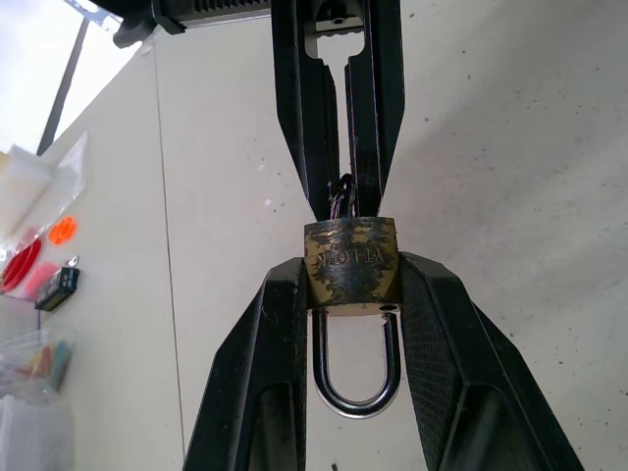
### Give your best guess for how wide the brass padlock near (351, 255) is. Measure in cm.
About 2.1 centimeters.

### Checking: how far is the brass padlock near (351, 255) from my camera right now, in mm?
Maybe 89 millimeters.

